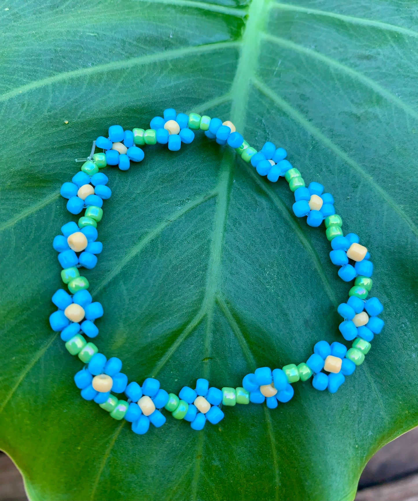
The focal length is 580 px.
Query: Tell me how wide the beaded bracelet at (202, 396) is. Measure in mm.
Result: About 66 mm.
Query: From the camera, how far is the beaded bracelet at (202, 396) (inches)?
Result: Maybe 4.6 in.
